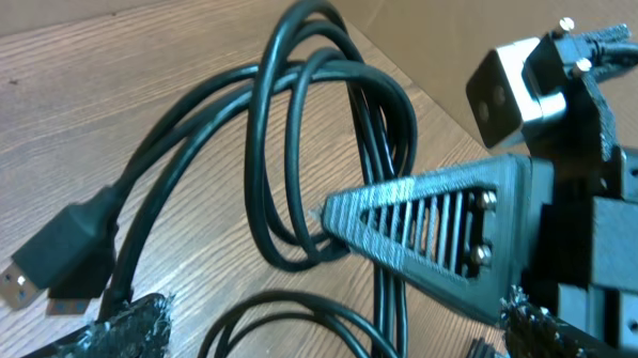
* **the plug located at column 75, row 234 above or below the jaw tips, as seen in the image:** Above.
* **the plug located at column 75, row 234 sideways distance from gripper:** Left by 0.074 metres.
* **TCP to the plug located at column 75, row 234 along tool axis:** 0.010 metres.
